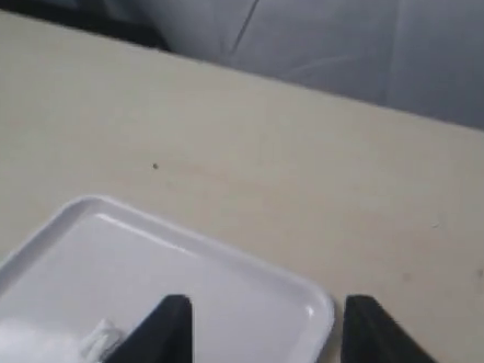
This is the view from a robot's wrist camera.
From fingertips to the tray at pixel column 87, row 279, what's the distance?
Approximately 13.7 inches
